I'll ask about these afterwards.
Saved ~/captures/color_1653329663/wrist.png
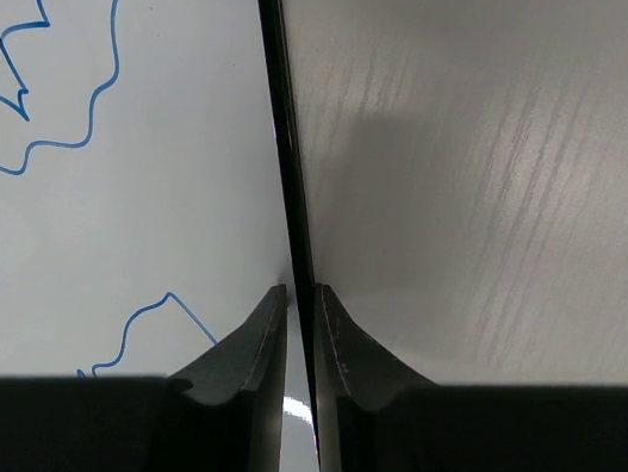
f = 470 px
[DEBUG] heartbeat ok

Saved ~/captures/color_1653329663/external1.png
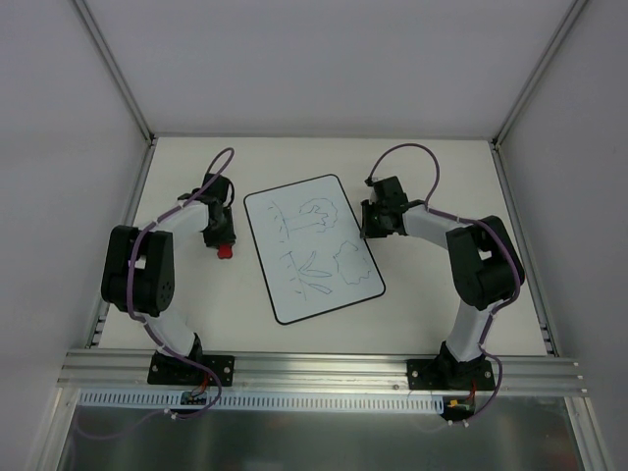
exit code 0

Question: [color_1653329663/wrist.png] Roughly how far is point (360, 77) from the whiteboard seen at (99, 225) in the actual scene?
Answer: 4.3 inches.

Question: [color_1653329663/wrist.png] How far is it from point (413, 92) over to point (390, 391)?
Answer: 3.6 inches.

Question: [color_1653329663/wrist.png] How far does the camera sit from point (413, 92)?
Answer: 5.2 inches.

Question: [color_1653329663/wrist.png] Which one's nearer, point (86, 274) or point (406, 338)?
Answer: Point (406, 338).

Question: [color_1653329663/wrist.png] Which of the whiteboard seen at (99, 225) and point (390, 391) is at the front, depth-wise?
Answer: Point (390, 391).

